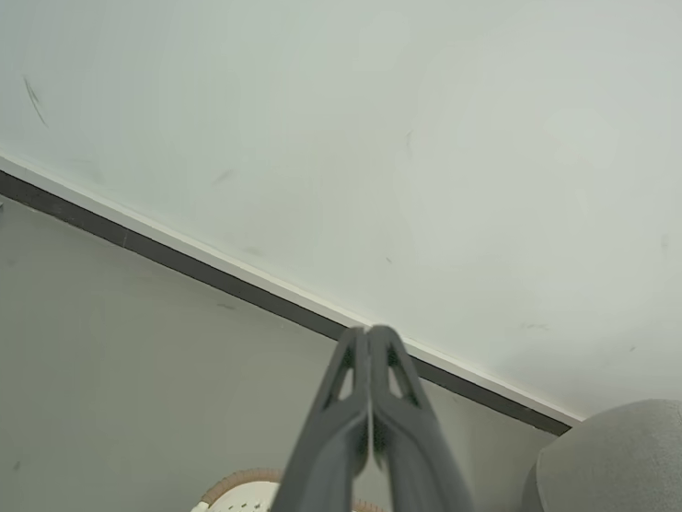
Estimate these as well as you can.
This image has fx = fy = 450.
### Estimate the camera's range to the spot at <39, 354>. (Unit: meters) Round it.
0.55

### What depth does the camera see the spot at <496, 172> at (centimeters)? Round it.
63

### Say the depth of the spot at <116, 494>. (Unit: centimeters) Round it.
46

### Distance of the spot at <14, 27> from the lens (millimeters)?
589

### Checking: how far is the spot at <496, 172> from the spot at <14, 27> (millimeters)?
653

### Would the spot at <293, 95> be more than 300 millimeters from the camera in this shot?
Yes

